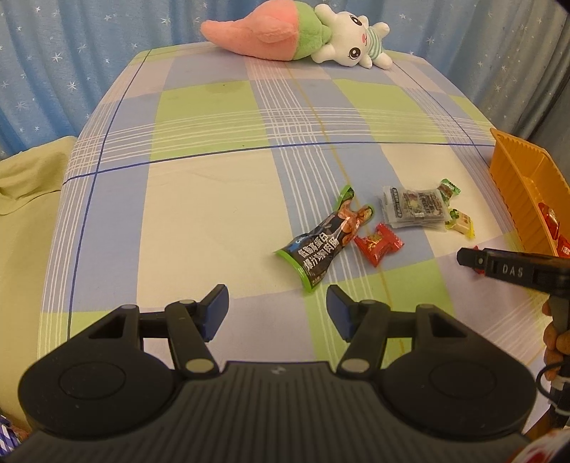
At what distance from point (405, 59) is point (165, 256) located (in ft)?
2.397

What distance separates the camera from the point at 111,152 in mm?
297

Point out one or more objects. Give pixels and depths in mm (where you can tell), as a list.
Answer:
- blue starred curtain (71, 64)
- orange tray (516, 185)
- long black-and-green snack pouch (326, 240): 226 mm
- bed (200, 199): 266 mm
- yellow-wrapped sweet (461, 222): 259 mm
- plush rabbit (351, 44): 410 mm

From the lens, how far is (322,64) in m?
0.457

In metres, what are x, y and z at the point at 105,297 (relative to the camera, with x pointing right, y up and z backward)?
(-0.158, -0.065, -0.202)

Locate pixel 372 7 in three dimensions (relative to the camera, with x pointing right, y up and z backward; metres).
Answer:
(0.272, 0.627, -0.534)

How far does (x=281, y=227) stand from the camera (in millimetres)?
254

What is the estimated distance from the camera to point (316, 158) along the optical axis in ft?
1.009

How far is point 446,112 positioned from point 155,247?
54.6 cm

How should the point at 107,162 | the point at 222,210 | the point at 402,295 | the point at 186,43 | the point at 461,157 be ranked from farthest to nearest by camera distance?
the point at 186,43, the point at 461,157, the point at 107,162, the point at 222,210, the point at 402,295

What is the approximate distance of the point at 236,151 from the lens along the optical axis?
30.6 cm

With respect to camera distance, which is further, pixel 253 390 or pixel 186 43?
pixel 186 43

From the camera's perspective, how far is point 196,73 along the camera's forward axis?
41.3 centimetres

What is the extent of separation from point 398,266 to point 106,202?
1.046 ft

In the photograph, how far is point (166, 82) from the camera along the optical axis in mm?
396

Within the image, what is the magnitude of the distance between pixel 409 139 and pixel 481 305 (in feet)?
0.832

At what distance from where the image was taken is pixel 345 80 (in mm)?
426

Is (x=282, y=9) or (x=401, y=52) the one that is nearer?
(x=282, y=9)
